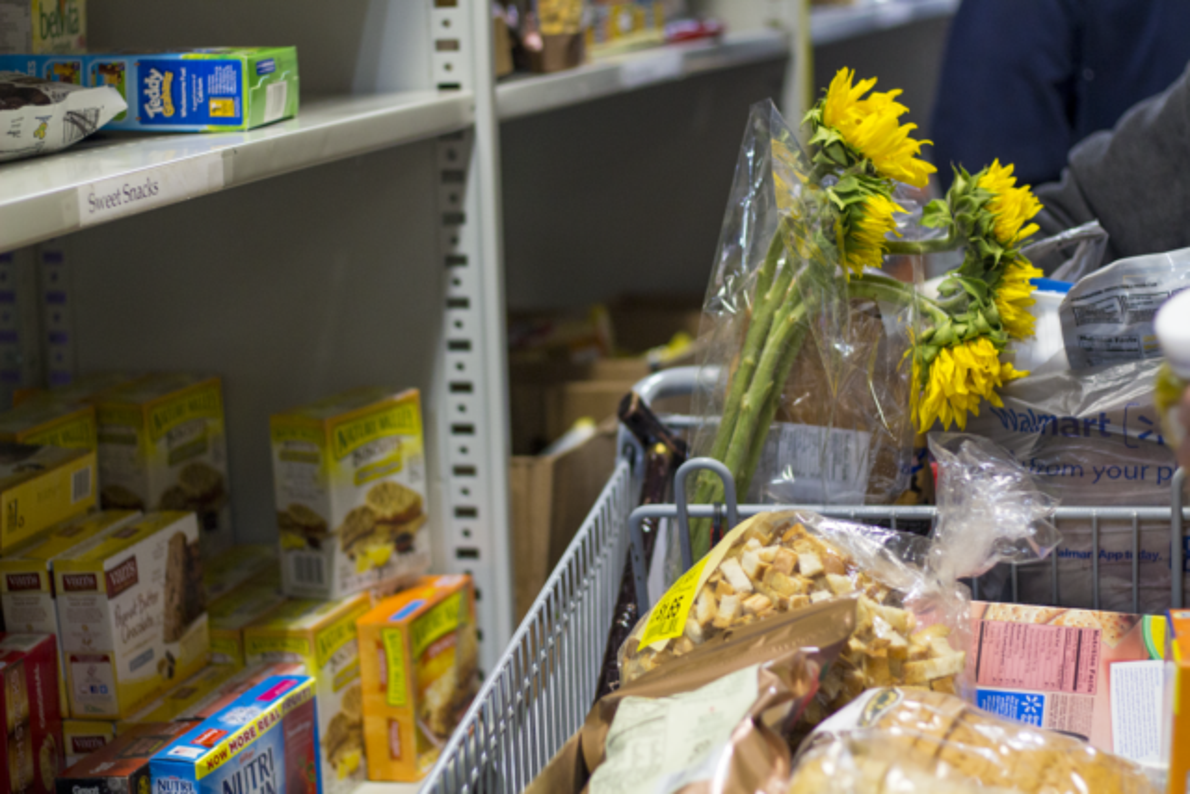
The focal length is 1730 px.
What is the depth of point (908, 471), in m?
1.269
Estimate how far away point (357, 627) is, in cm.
144.9
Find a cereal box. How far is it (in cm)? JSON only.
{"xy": [131, 614], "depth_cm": 130.3}
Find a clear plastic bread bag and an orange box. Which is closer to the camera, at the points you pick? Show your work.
Clear plastic bread bag: at (861, 571), depth ≈ 112.6 cm
Orange box: at (417, 674), depth ≈ 145.8 cm
Comparison: 112.6 < 145.8
Closer: clear plastic bread bag
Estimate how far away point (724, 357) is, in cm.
130.0
